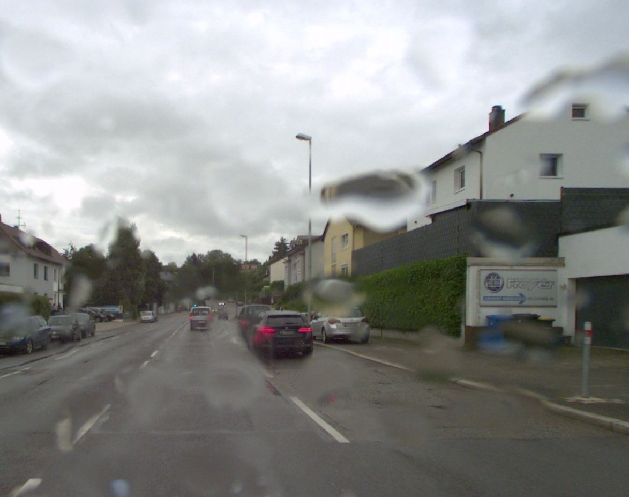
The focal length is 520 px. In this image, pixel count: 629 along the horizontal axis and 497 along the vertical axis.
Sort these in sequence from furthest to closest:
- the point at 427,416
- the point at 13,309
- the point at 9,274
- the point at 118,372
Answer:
the point at 9,274 > the point at 13,309 > the point at 118,372 > the point at 427,416

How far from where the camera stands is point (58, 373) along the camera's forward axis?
38.9ft

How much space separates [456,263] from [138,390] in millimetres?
12689

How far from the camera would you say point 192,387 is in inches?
386

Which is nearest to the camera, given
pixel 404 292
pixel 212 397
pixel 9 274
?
pixel 212 397

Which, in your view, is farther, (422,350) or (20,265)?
(20,265)

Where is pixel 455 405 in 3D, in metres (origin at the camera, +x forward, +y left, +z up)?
(8.55, -2.10, -2.42)

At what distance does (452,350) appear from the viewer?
1778 centimetres

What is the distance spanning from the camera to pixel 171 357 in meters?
16.2

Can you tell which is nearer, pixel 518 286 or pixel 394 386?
pixel 394 386

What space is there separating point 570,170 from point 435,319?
41.8 ft

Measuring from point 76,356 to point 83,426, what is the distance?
39.9 feet

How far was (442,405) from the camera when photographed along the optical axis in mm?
8591

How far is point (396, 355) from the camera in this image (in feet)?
55.5

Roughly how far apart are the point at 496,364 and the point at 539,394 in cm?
497

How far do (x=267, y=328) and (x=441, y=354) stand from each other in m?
5.24

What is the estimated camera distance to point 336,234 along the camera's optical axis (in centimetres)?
5411

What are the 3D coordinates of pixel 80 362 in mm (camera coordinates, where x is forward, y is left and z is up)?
(14607, 7143, -3414)

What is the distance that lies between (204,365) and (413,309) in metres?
10.3

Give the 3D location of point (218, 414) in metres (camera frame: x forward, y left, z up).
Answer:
(7.35, 1.41, -2.41)

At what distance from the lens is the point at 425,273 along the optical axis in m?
20.9

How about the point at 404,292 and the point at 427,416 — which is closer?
the point at 427,416

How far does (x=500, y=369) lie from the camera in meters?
12.7
